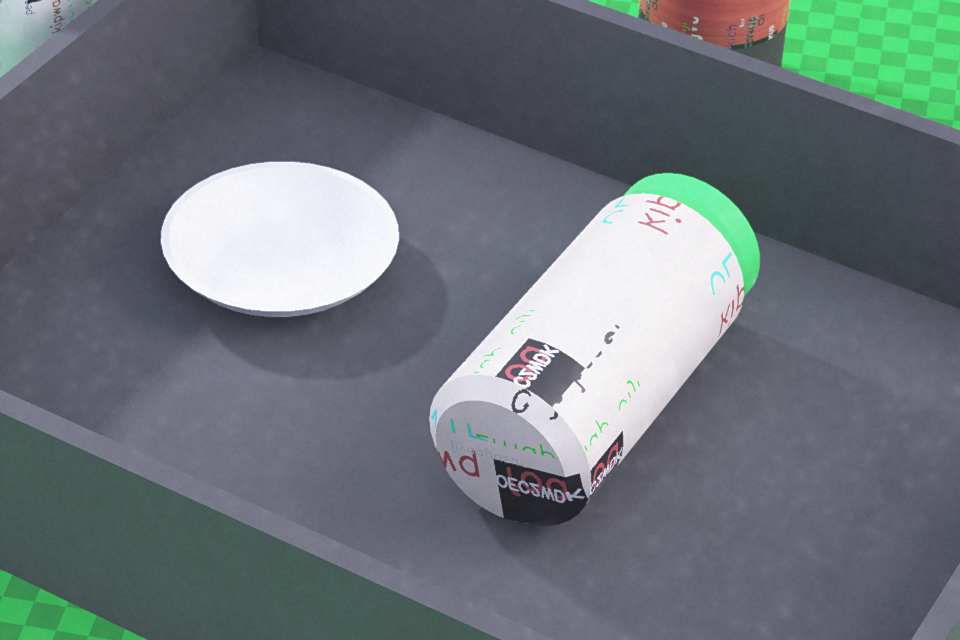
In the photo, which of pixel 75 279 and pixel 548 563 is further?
pixel 75 279

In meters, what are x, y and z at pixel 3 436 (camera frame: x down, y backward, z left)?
(0.037, -0.848, 0.150)

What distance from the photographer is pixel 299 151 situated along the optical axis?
106.5 cm

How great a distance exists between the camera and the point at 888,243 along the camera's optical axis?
1.004 m

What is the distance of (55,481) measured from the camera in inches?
33.36

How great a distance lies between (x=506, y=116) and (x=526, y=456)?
225 millimetres

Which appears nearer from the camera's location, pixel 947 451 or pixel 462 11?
pixel 947 451

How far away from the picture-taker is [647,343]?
35.66 inches

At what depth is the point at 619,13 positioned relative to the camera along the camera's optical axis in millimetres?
1017

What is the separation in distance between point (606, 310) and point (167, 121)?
0.251 metres

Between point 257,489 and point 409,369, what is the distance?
8.1 cm

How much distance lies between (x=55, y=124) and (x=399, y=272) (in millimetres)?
139

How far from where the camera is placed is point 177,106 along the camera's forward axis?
3.537 feet

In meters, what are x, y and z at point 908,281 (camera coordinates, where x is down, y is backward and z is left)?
(-0.014, -1.009, -0.160)

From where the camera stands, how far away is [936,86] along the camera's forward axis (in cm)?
111.6

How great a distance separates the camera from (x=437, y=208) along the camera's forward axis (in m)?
1.040

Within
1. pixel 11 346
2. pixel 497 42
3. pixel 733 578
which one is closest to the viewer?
pixel 733 578

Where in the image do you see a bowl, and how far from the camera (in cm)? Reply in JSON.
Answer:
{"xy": [279, 238], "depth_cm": 101.7}
